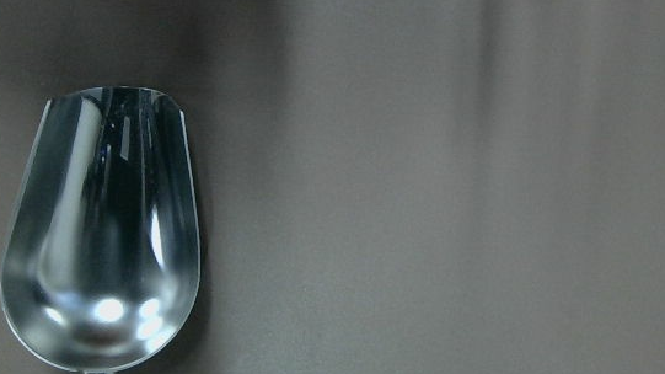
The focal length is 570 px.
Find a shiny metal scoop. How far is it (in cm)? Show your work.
Position in the image: (100, 231)
Endpoints: (2, 262), (191, 306)
Apparent span = sqrt((191 - 2)^2 + (306 - 262)^2) = 194 px
Physical span: about 9.3 cm
Depth = focal length * physical span / apparent span = 570 * 9.3 / 194 = 27.3 cm
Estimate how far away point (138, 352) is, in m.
0.290
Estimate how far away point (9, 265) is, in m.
0.279
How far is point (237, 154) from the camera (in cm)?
32.2
